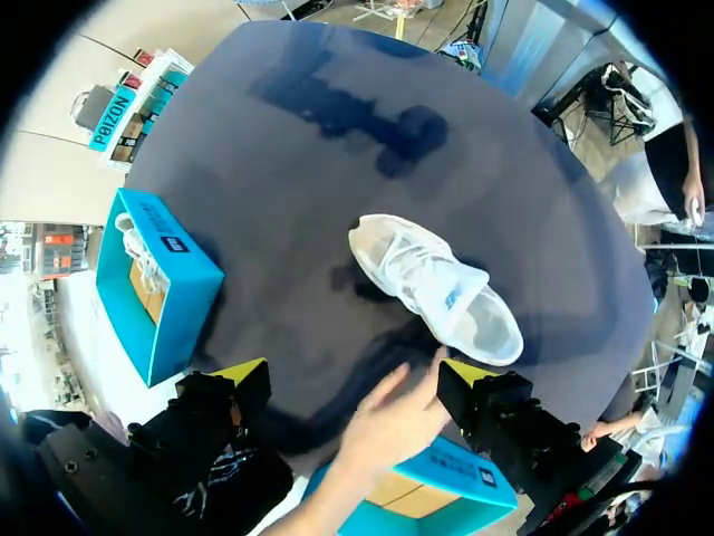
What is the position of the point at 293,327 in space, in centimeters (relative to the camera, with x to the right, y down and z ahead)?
(-10.7, 9.4, 39.5)

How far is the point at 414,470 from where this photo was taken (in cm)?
24.2

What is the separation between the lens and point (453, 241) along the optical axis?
0.345 m

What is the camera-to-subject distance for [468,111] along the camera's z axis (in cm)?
32.2

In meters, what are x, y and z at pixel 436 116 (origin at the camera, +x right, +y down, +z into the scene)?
(0.145, -0.278, 0.333)

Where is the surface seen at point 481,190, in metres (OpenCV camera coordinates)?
(0.208, -0.137, 0.331)

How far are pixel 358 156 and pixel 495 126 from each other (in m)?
0.269

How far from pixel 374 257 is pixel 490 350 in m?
0.197

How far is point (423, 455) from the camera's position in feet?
0.937

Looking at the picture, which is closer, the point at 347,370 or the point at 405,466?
the point at 405,466

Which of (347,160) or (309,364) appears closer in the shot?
(347,160)

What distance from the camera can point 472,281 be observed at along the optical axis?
7.58 inches

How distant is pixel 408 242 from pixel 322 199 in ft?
0.579

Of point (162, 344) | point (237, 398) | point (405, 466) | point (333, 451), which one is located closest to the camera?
point (237, 398)

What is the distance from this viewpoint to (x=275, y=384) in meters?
0.410

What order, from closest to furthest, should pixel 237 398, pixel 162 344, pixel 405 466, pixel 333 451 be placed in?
pixel 237 398 → pixel 405 466 → pixel 162 344 → pixel 333 451

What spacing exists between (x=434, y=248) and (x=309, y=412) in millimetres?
378

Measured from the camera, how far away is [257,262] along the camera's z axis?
400 mm

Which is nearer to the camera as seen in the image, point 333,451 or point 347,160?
point 347,160

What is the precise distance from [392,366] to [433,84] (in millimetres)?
530

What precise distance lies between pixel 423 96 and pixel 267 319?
1.661 feet

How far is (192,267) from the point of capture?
344mm

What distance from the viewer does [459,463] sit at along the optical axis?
0.295 m
